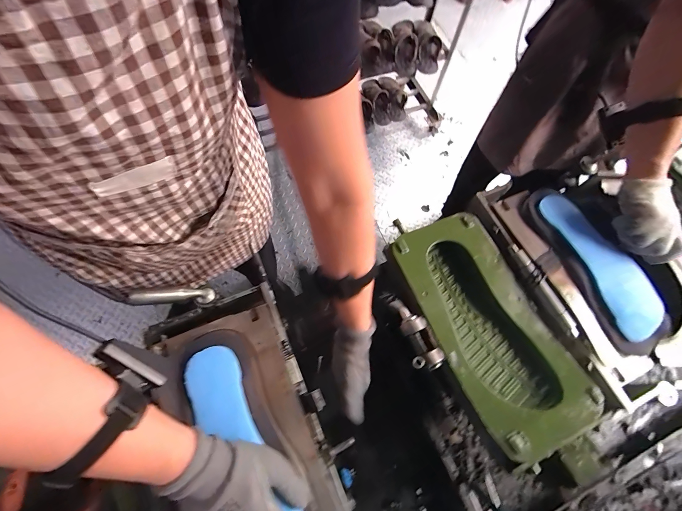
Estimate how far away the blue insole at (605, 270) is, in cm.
49.9
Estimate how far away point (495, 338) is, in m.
0.455
